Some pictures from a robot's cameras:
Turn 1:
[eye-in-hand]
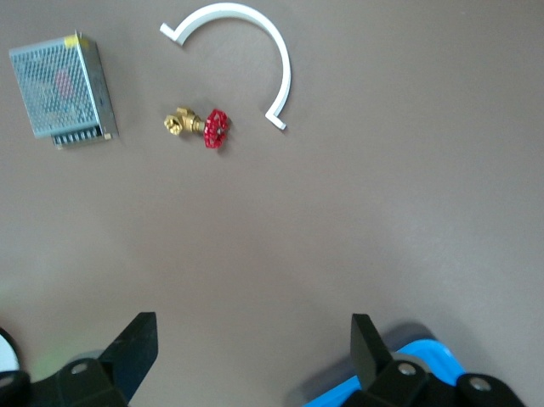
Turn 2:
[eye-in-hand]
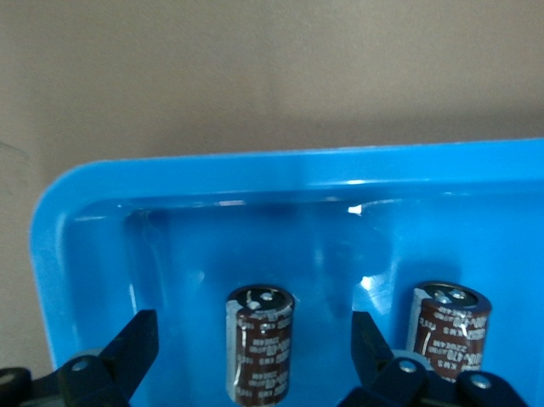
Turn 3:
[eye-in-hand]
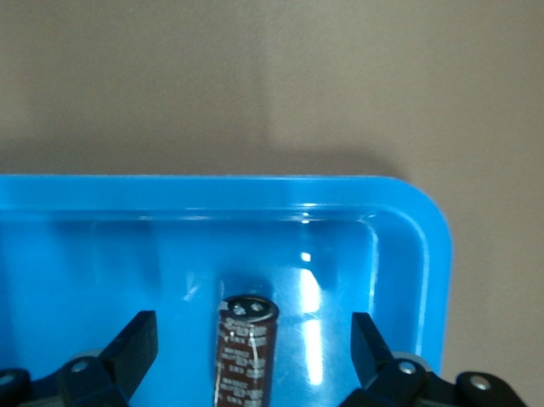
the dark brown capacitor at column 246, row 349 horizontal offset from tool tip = 0.1 in to the left
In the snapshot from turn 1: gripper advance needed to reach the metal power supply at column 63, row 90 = 11.1 in
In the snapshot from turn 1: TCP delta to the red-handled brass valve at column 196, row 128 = 3.6 in to the left, 5.6 in up, 11.0 in forward
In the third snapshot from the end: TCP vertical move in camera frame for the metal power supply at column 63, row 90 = Up
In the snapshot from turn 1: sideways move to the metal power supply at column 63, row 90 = 10.5 in to the left
